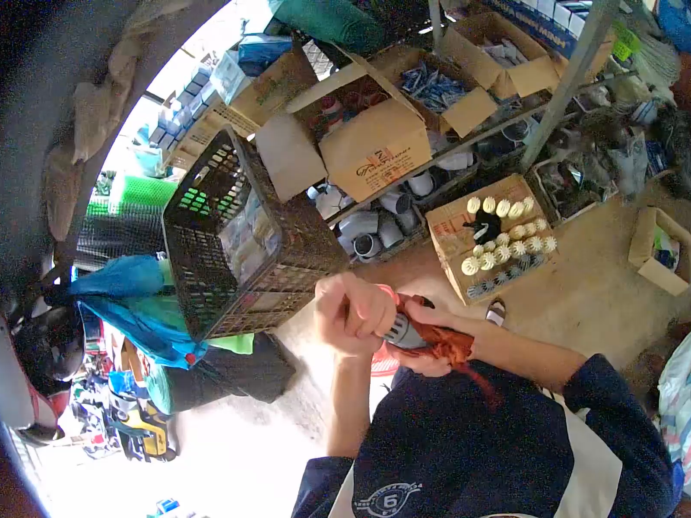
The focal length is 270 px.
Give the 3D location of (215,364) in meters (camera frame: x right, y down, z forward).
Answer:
(-0.679, 0.526, 1.162)

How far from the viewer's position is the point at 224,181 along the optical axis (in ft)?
2.414

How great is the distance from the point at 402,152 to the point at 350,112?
162mm

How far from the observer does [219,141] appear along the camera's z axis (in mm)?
600

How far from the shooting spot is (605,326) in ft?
3.363

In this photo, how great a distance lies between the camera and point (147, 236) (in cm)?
113.4

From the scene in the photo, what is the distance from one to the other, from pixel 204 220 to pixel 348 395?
29.60 inches

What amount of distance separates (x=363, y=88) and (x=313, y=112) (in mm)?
154

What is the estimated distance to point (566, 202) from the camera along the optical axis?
925 millimetres

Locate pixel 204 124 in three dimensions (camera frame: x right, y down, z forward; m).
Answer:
(-0.472, -0.435, 0.698)

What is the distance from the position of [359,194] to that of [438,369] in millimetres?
467

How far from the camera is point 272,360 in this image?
1.487 meters

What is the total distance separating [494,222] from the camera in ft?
3.165

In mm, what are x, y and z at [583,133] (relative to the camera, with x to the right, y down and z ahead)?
(1120, -628, 777)

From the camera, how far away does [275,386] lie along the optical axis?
1597 mm

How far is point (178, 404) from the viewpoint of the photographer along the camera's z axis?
100.3cm
